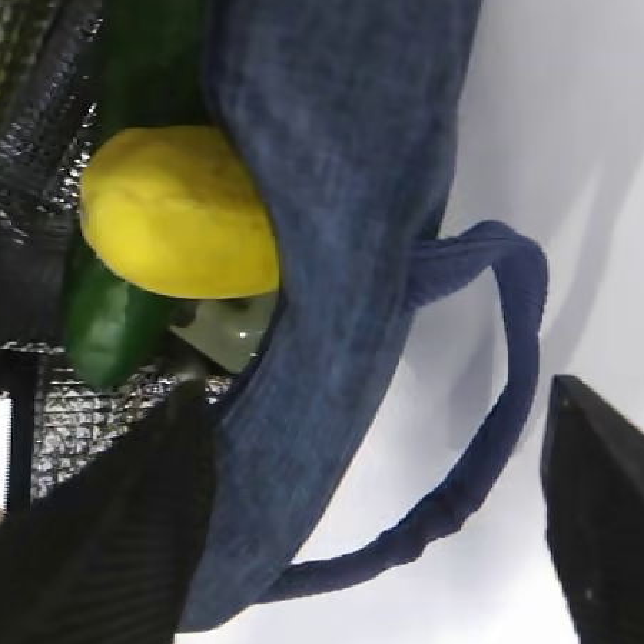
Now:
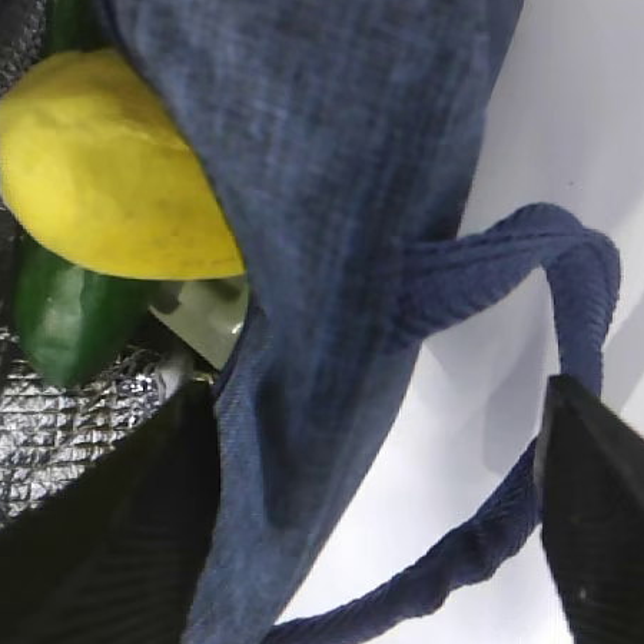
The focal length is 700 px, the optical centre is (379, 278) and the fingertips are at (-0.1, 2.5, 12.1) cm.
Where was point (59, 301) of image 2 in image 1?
[106, 312]
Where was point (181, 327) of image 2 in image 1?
[195, 337]
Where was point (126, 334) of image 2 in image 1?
[153, 343]
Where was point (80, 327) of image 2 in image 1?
[122, 333]
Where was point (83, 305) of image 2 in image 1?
[127, 315]
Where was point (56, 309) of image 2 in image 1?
[103, 319]
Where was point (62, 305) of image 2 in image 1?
[108, 316]
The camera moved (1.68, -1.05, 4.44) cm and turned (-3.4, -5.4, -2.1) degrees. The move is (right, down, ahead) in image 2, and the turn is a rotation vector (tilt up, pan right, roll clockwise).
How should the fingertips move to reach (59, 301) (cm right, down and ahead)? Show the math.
In image 1: (106, 312)
Lens distortion: small
Without the rotation = (106, 312) rotated by (3.4, 5.4, 2.1) degrees = (179, 261)
Disparity in x = 179 - 59 = 120 px
Pixels from centre = 179 - 379 = -200 px
Depth = (focal length · move right - pixels from centre · move ahead) / disparity = (700 · 1.68 - (-200) · 4.44) / 120 = (1176 - (-888)) / 120 = 2064 / 120 = 17.2 cm
Right of the camera = (x - centre x) · depth / focal length = (59 - 379) · 17.2 / 700 = -7.9 cm
Down from the camera = (y - centre y) · depth / focal length = (301 - 278) · 17.2 / 700 = 0.6 cm
From the fingertips = (right, down, depth) - fingertips = (-7.9, 0.6, 17.2) - (-0.1, 2.5, 12.1) = (-7.8, -1.9, 5.1) cm
Between the fingers? no
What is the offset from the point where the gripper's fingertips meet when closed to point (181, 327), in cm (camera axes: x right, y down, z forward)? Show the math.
In image 1: (195, 337)
Lens distortion: small
Without the rotation = (195, 337) rotated by (3.4, 5.4, 2.1) degrees = (263, 289)
Disparity in x = 263 - 181 = 82 px
Pixels from centre = 263 - 379 = -116 px
Depth = (focal length · move right - pixels from centre · move ahead) / disparity = (700 · 1.68 - (-116) · 4.44) / 82 = (1176 - (-515.04)) / 82 = 1691.04 / 82 = 20.6 cm
Right of the camera = (x - centre x) · depth / focal length = (181 - 379) · 20.6 / 700 = -5.8 cm
Down from the camera = (y - centre y) · depth / focal length = (327 - 278) · 20.6 / 700 = 1.4 cm
From the fingertips = (right, down, depth) - fingertips = (-5.8, 1.4, 20.6) - (-0.1, 2.5, 12.1) = (-5.7, -1.1, 8.5) cm
Between the fingers? no
